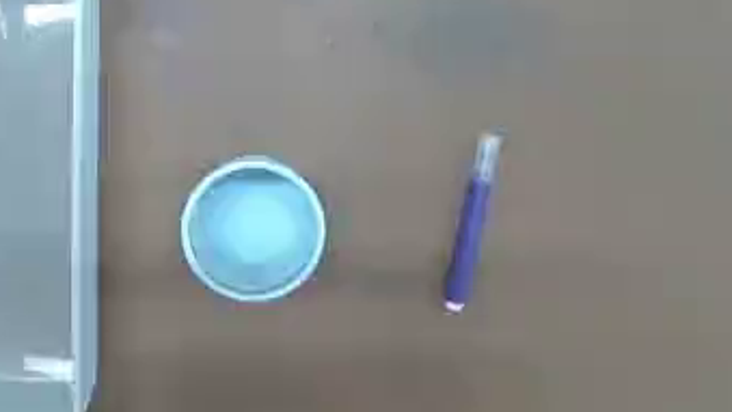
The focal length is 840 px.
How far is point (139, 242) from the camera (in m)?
0.63
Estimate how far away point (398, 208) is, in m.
0.62
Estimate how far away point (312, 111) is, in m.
0.61
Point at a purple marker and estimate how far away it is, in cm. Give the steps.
Pixel: (486, 162)
Edge pixels: (452, 312), (492, 135)
Apparent size = √((492 − 452)² + (312 − 135)²) = 181 px
Real size ≈ 13.4 cm
Distance from the camera = focal length × real size / apparent size = 840 × 13.4 / 181 = 62.2 cm
